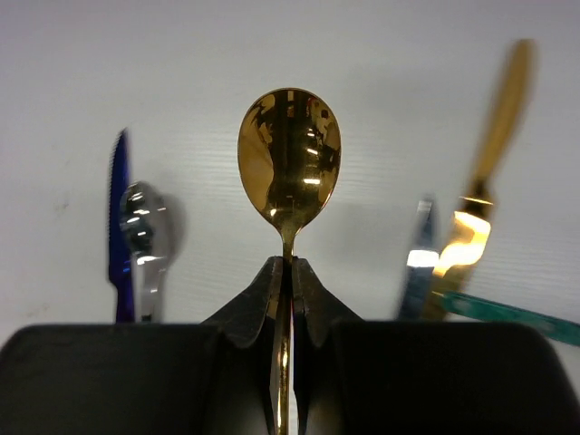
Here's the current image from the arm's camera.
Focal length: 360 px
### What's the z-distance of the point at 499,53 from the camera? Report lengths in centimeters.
Approximately 22.6 centimeters

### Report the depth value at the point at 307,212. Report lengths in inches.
Approximately 5.1 inches

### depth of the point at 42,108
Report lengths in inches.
Approximately 11.6 inches

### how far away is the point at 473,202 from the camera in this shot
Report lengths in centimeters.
Approximately 22.2 centimeters

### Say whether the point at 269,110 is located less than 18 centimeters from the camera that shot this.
Yes

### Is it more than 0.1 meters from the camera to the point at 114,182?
Yes

